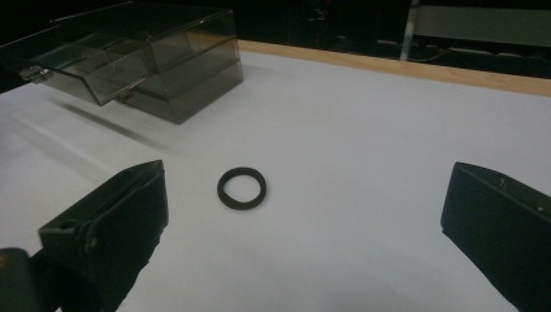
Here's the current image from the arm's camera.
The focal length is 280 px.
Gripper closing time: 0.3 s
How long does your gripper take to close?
0.3 s
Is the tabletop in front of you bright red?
No, it's white or pale grey.
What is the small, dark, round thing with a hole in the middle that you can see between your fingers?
It's a ring, lying flat on the table.
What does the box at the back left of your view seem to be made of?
It seems to be made of see-through, smoky-tinted plastic.
What depth would a depth sensor at the camera report for the table seen at (389, 142)? Use cm. No need to be exact.
30
